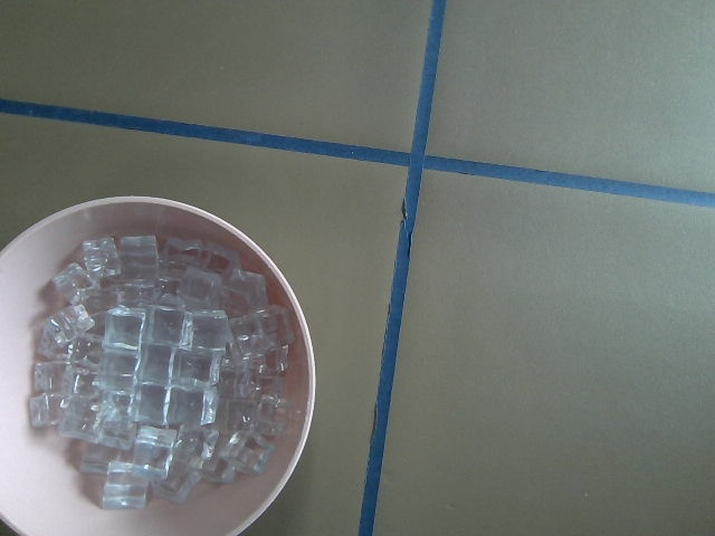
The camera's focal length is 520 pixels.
### How far does the camera sit from the surface at (577, 124)?
About 38.1 cm.

### distance camera the surface at (87, 482)
About 32.4 cm.

### Give me the depth of the surface at (21, 125).
About 38.5 cm.

### Tell me the distance between the camera and the surface at (127, 210).
About 29.8 cm.

### Looking at this photo, what's the depth of the surface at (457, 390)?
About 37.5 cm.

### Please compute the straight-line distance between the surface at (127, 210) and the surface at (577, 124).
About 31.4 cm.

### Which of these is closer to the viewer: the surface at (437, 248) or the surface at (13, 306)?
The surface at (13, 306).

